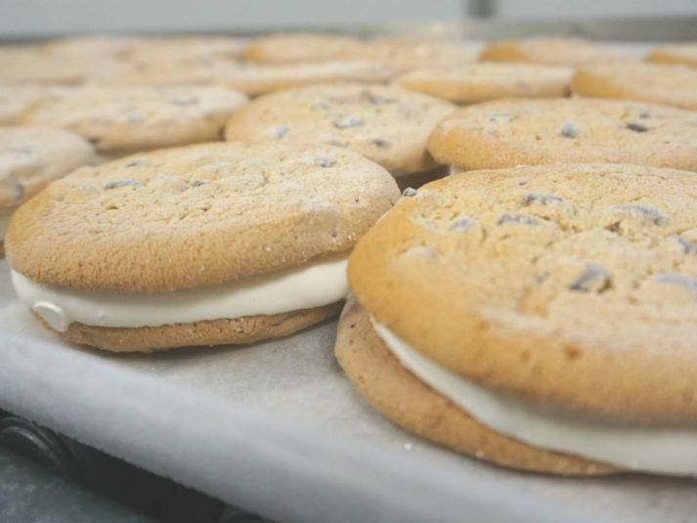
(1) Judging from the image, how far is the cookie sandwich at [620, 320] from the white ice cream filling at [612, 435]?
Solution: Straight line: 20mm.
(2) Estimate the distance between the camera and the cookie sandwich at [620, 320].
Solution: Around 155mm.
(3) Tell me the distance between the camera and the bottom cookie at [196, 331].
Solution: Estimated at 199mm.
